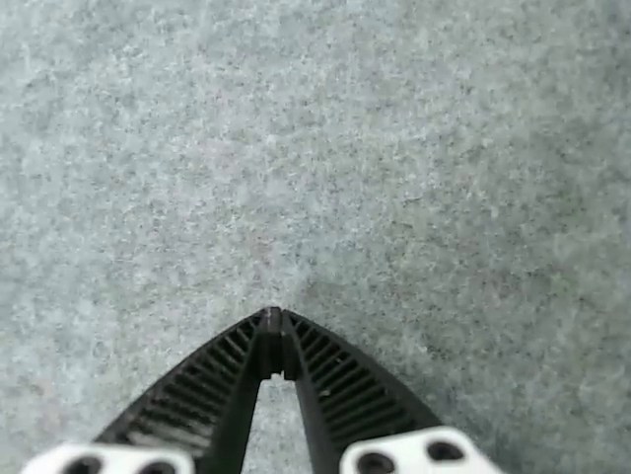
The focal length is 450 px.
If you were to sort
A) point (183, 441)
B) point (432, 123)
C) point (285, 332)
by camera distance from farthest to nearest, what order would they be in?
point (432, 123), point (285, 332), point (183, 441)

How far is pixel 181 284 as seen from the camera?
0.148 metres

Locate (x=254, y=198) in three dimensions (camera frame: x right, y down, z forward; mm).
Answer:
(-16, -11, 145)

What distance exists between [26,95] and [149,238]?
8.0 cm

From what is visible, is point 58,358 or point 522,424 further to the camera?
point 58,358

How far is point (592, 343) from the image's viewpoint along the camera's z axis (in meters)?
0.120

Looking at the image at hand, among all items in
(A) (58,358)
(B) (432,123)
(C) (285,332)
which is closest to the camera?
(C) (285,332)

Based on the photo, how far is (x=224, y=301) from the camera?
0.474ft

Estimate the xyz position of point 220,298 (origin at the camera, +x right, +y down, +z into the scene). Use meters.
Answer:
(-0.027, 0.021, 0.145)

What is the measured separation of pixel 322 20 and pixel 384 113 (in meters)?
0.037

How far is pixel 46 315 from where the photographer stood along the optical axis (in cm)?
15.9

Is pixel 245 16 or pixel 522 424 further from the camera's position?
pixel 245 16

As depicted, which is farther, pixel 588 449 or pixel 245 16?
pixel 245 16

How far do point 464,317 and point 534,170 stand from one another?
0.046m

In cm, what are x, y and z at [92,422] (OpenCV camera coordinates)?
(-7.2, 6.4, 15.2)

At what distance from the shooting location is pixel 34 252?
0.540 feet

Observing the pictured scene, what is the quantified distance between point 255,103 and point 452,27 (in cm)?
6.4

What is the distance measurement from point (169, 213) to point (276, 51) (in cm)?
6.4

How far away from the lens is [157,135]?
0.156 meters

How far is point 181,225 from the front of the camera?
150mm

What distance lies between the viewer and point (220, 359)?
0.101 meters

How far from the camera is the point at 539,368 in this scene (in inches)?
4.82

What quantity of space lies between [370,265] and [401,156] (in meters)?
0.034
